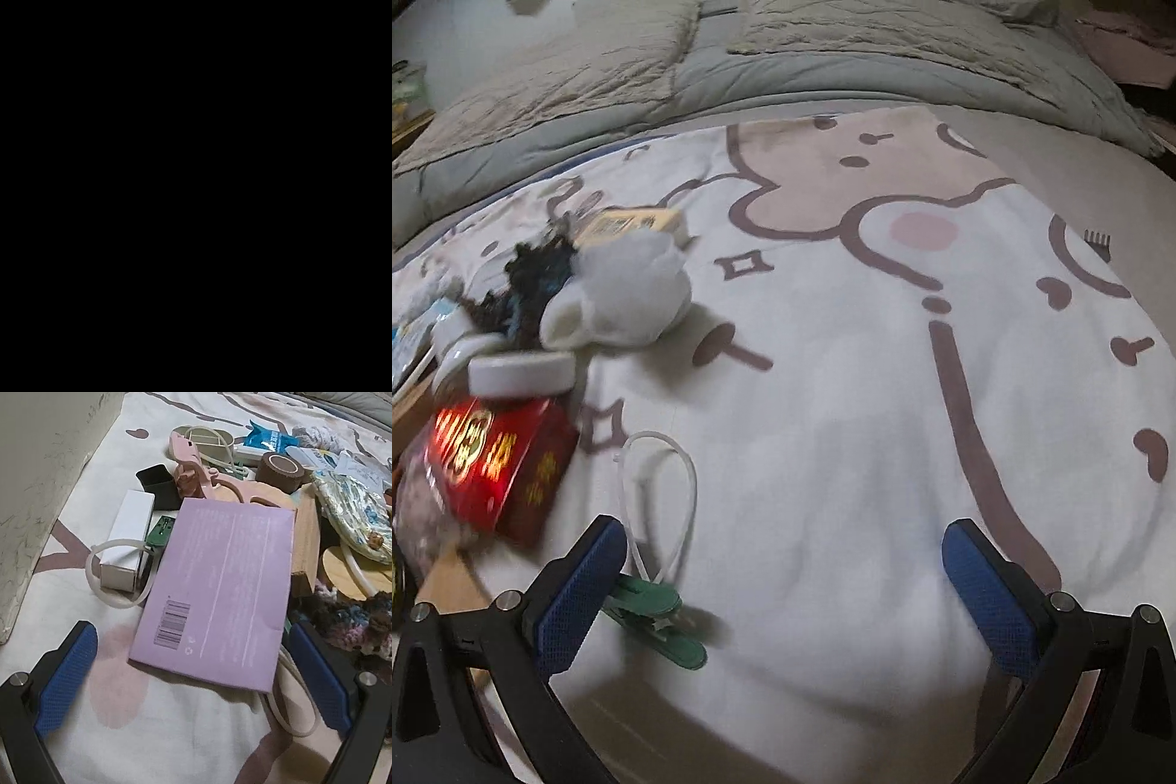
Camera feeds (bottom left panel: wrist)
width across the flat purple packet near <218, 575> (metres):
0.063
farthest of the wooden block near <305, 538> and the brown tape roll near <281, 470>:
brown tape roll
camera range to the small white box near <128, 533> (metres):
0.139
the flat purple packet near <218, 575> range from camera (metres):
0.123
